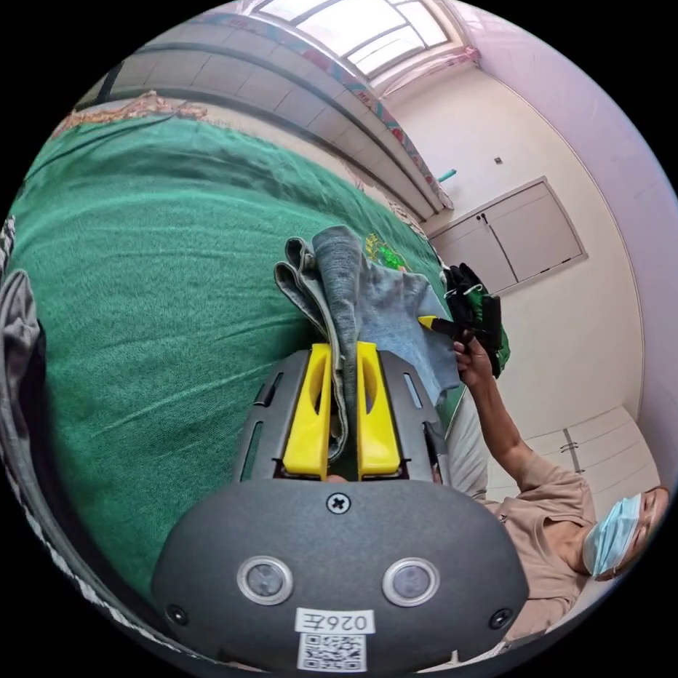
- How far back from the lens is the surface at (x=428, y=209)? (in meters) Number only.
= 2.834
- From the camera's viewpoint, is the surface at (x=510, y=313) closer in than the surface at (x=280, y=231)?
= no
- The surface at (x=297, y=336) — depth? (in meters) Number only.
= 0.309
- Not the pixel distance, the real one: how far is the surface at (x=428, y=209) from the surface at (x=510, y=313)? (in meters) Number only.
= 2.181
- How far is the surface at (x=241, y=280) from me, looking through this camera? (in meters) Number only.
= 0.275
